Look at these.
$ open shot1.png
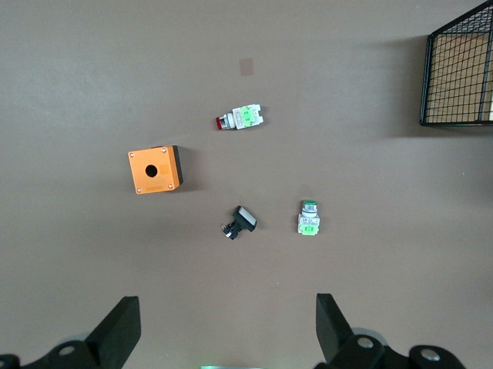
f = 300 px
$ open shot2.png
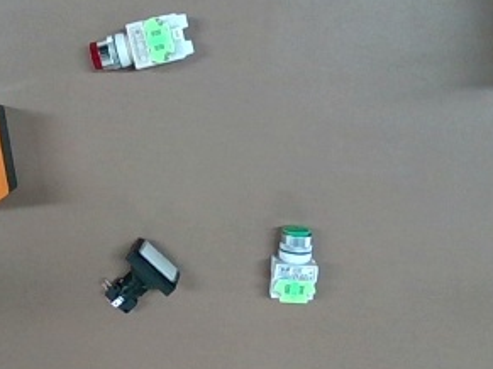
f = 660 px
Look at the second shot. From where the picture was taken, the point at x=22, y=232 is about 573 millimetres away.
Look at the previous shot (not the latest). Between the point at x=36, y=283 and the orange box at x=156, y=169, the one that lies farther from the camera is the point at x=36, y=283.
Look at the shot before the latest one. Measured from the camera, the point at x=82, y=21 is 535 millimetres away.
